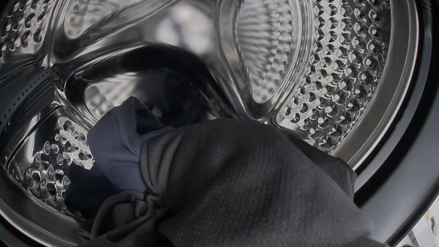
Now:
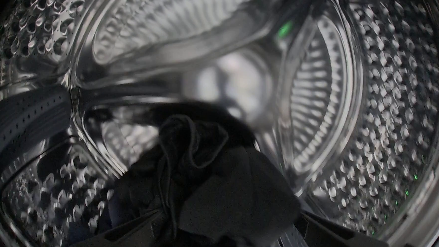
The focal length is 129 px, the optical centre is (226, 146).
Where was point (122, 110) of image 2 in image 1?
[97, 69]
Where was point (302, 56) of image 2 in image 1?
out of view
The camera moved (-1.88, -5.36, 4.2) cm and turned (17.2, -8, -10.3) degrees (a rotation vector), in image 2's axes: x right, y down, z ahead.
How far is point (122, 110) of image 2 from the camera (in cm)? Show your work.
Match in image 1: (97, 69)
Lens distortion: too large to triangulate
Depth by eye ~ 14.6 cm
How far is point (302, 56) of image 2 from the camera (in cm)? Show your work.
Match in image 1: out of view, so can't triangulate
Depth by eye ~ 12.8 cm
